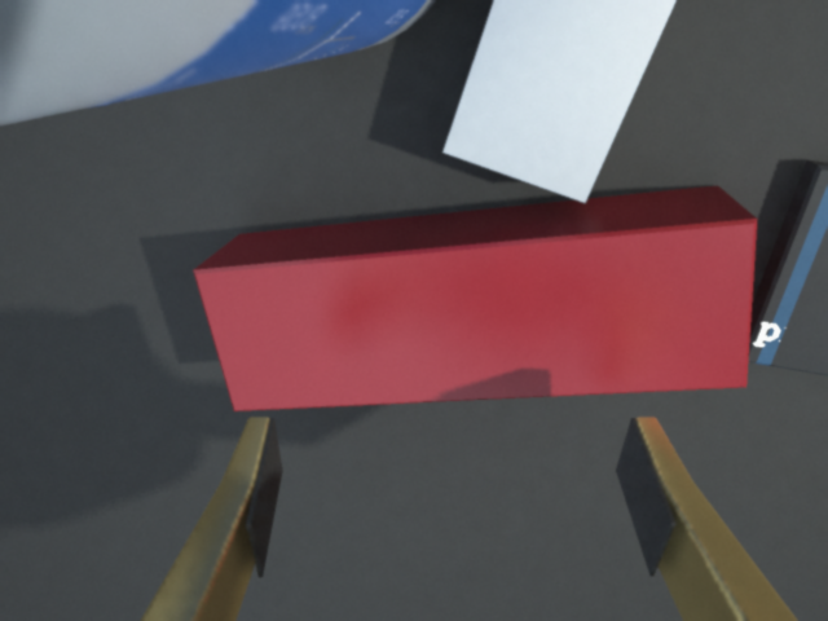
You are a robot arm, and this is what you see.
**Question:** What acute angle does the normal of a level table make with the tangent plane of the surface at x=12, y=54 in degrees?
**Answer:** 27°.

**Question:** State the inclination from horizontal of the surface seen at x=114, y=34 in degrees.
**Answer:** 90°.

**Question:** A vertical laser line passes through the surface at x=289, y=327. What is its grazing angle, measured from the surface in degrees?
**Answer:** 90°.

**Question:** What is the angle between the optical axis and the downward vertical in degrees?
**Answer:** 25°.

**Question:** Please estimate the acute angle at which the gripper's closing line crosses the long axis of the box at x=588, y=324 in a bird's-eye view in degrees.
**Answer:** 9°.

